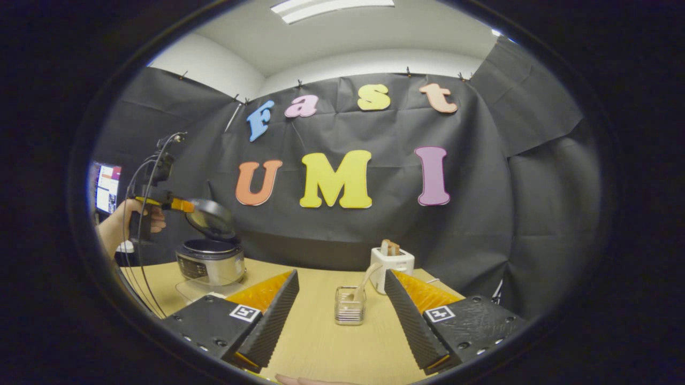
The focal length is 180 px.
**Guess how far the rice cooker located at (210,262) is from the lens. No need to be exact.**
15 in.

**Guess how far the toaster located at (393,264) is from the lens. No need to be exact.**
20 in.

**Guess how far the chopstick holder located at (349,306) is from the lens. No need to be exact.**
14 in.

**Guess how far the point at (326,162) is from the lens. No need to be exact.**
33 in.

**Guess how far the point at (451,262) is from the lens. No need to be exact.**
26 in.

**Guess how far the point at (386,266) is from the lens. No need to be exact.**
20 in.

